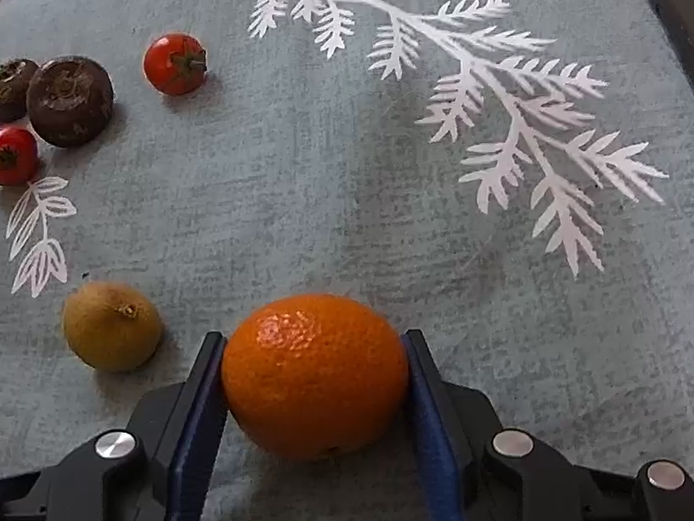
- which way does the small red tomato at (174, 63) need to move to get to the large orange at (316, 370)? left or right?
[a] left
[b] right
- [b]
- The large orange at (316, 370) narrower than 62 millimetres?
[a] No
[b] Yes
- [b]
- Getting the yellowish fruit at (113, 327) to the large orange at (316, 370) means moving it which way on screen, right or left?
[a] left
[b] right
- [b]
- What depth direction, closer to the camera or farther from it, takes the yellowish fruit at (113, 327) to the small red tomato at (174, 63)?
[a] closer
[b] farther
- [b]
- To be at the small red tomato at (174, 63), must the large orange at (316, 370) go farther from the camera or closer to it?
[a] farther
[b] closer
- [a]
